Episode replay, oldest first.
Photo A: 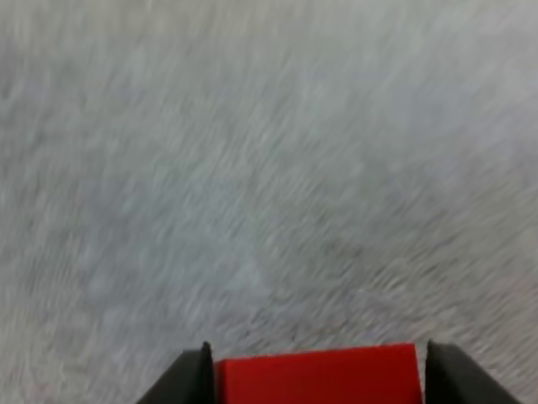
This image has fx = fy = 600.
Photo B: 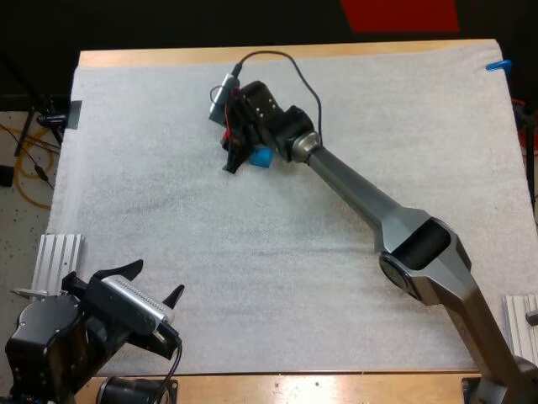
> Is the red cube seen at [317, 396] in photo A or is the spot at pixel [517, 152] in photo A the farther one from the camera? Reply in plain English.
Comparing how far the red cube seen at [317, 396] in photo A and the spot at pixel [517, 152] in photo A are from the camera, the farther is the spot at pixel [517, 152] in photo A.
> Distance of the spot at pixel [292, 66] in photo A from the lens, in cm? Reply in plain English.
The range from the camera to the spot at pixel [292, 66] in photo A is 21.7cm.
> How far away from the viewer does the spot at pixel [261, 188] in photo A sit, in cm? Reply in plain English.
The spot at pixel [261, 188] in photo A sits 20.0cm from the camera.
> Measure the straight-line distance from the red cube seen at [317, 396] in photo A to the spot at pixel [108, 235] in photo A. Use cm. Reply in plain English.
A straight line from the red cube seen at [317, 396] in photo A to the spot at pixel [108, 235] in photo A would be 10.5cm long.
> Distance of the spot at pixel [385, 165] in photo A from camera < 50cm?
yep
